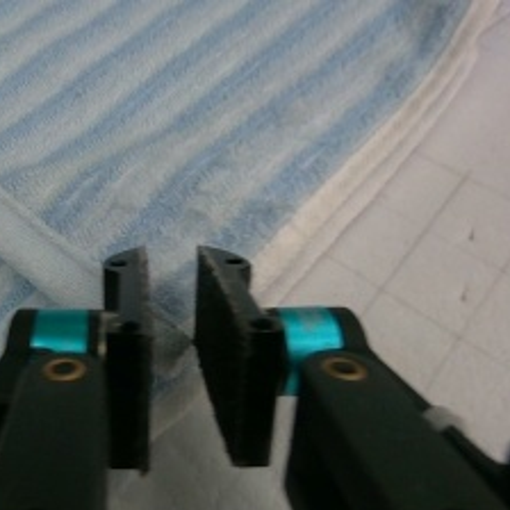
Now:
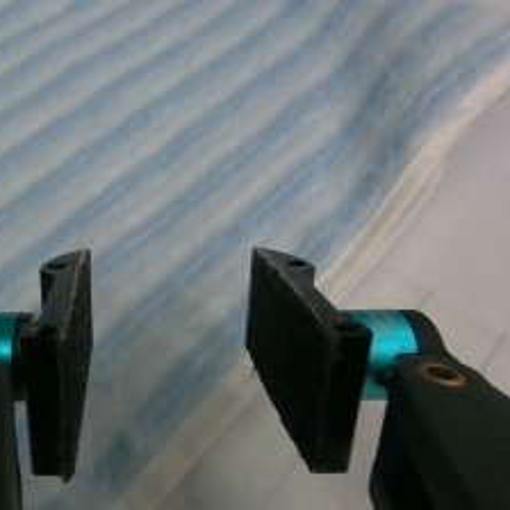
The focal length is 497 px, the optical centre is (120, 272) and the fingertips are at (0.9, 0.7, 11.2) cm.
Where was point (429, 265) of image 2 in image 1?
[464, 151]
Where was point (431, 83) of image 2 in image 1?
out of view
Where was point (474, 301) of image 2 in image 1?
out of view
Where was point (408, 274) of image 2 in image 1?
[445, 159]
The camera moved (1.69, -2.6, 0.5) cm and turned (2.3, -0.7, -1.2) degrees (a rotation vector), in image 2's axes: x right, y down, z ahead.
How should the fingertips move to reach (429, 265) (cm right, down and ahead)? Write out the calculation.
Match in image 1: (464, 151)
Lens distortion: small
Corrected for the turn = (464, 151) rotated by (-2.3, 0.7, 1.2) degrees = (472, 178)
Shift in y = 178 - 265 = -87 px
Pixels from centre = 178 - 272 = -94 px
Depth = (focal length * move down - pixels from centre * move ahead) / shift = (497 * (-2.6) - (-94) * 0.5) / (-87) = (-1292.2 - (-47)) / (-87) = -1245.2 / (-87) = 14.3 cm
Right of the camera = (x - centre x) * depth / focal length = (429 - 120) * 14.3 / 497 = 8.9 cm
Down from the camera = (y - centre y) * depth / focal length = (265 - 272) * 14.3 / 497 = -0.2 cm
Offset = (right, down, depth) - fingertips = (8.9, -0.2, 14.3) - (0.9, 0.7, 11.2) = (8.0, -0.9, 3.1) cm
Between the fingers? no
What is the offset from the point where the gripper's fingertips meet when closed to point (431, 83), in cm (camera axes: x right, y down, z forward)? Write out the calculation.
Match in image 1: out of view, so can't triangulate
Depth ~ 17.6 cm
Right of the camera ~ 11.2 cm
Down from the camera ~ -6.8 cm
Offset = (right, down, depth) - fingertips = (11.2, -6.8, 17.6) - (0.9, 0.7, 11.2) = (10.3, -7.5, 6.4) cm
Between the fingers? no
